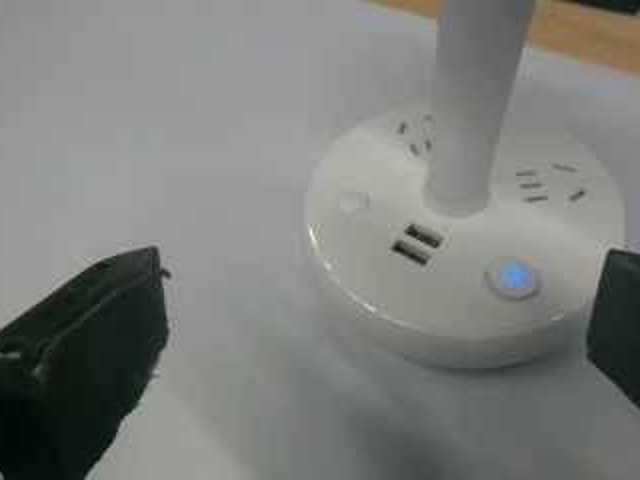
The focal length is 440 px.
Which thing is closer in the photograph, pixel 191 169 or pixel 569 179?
pixel 569 179

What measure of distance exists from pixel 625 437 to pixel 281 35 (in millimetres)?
291

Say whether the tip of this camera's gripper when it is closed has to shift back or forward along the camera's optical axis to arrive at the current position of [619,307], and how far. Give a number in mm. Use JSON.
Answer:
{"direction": "back", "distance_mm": 34}

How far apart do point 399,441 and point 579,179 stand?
0.114 metres

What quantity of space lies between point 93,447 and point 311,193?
0.396ft

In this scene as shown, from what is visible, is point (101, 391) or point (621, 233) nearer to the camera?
point (101, 391)

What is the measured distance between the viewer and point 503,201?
15.6 centimetres

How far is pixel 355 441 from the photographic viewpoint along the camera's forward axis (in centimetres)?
14.4

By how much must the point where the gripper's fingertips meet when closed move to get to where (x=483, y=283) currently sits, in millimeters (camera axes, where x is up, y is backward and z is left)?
(-5, -26, -41)

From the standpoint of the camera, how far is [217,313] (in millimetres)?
180

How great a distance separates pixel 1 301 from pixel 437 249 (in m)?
0.192

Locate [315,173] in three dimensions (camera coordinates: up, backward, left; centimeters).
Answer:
(2.7, -17.7, 0.2)

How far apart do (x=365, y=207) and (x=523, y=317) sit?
2.61 inches

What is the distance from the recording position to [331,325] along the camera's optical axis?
0.558ft

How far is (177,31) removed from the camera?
12.66 inches

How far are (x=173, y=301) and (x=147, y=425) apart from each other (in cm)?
5.0

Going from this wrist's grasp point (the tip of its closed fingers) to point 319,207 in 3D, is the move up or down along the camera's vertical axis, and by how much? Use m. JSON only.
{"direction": "up", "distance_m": 0.021}

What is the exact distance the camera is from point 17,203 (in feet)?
0.771

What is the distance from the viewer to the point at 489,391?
0.485 feet

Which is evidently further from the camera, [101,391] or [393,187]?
[393,187]

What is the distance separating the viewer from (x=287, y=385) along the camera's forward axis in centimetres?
15.9

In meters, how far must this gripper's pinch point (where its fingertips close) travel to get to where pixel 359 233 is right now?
0.046

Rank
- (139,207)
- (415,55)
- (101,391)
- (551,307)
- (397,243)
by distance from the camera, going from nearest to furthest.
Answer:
(101,391)
(551,307)
(397,243)
(139,207)
(415,55)

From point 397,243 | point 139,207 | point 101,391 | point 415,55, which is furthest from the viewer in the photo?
point 415,55

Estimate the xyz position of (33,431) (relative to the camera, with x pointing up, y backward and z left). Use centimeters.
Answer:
(-2.5, -5.8, 3.8)

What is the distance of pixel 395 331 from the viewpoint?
0.454 feet

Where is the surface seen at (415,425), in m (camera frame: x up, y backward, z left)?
(-0.062, -0.145, -0.032)
